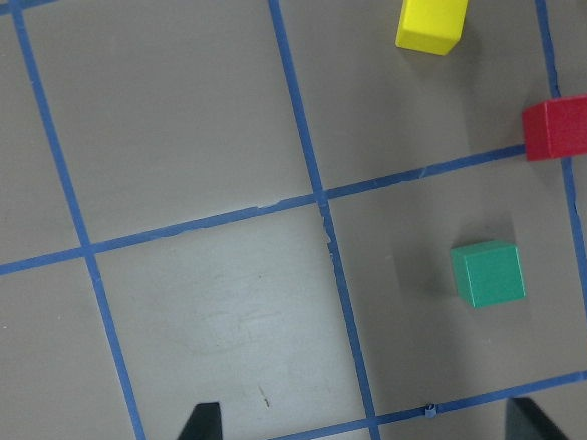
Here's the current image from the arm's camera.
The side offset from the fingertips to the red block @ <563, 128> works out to 0.192 m right.
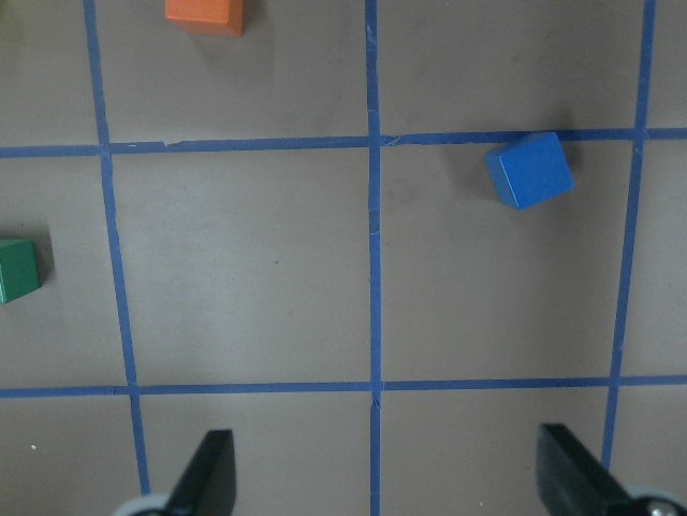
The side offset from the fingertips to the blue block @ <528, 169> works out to 0.135 m right.
